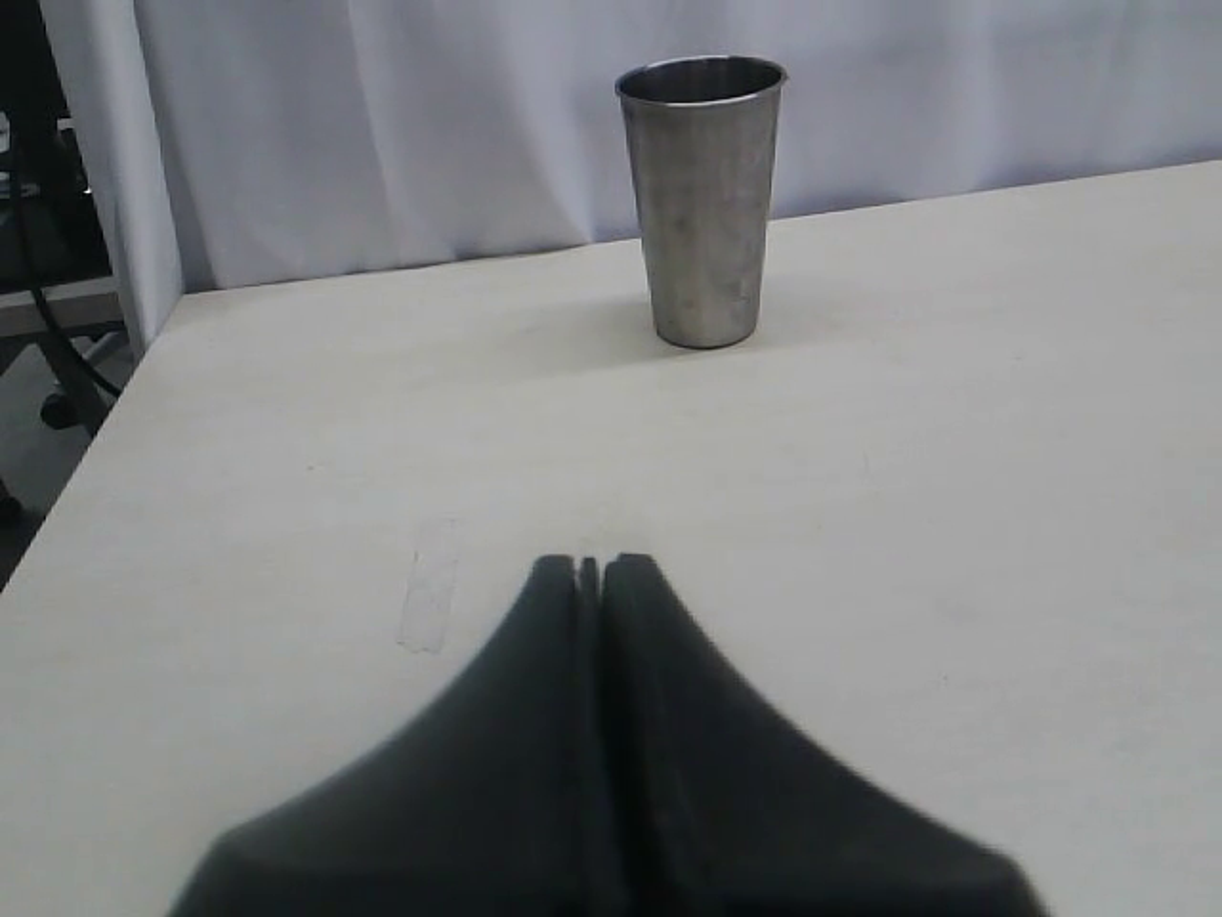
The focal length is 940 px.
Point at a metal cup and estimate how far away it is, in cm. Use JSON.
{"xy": [697, 113], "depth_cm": 46.7}
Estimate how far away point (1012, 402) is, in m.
0.470
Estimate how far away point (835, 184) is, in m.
0.697
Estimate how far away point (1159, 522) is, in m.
0.388
